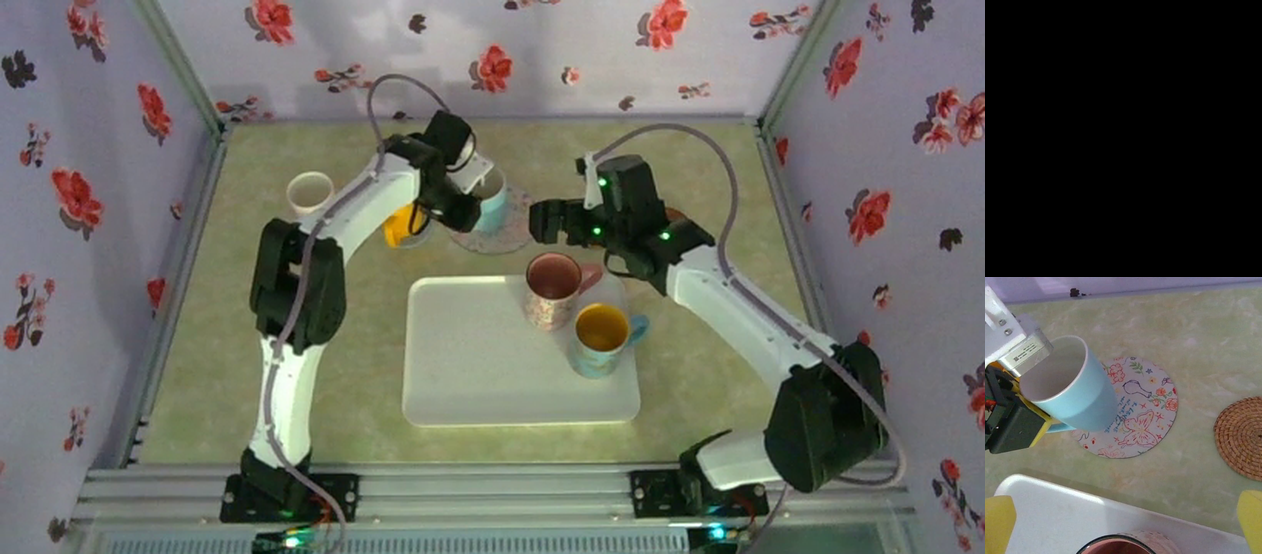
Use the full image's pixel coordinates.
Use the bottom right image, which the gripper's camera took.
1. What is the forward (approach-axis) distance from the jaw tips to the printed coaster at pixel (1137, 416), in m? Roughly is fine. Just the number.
0.23
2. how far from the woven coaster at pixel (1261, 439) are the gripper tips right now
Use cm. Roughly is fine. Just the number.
24
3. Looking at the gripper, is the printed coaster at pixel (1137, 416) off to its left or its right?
right
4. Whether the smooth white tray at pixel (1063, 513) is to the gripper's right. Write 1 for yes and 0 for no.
0
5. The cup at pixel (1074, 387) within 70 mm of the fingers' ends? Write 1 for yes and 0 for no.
0
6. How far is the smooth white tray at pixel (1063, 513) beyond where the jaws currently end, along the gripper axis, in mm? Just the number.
151
